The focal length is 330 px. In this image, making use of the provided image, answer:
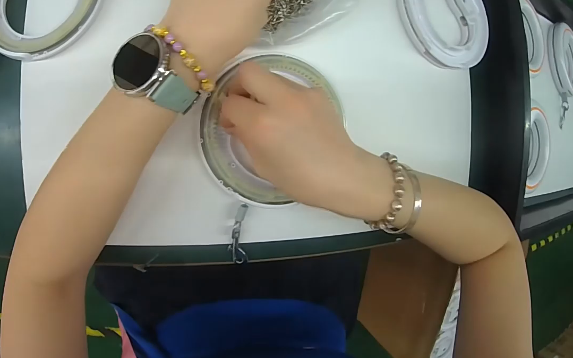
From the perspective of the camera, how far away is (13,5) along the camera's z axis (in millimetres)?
196

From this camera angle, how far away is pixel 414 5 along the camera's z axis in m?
0.297

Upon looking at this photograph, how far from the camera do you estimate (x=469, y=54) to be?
1.080 ft

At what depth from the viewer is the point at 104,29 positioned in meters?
0.231

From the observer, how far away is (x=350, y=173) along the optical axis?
21.2 centimetres

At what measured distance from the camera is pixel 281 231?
0.303 m

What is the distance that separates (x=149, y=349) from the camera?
0.363 meters

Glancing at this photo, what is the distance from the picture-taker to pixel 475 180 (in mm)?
371

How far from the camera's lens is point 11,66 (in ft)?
0.688

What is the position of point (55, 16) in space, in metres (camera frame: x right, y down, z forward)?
(-0.209, -0.151, 0.218)
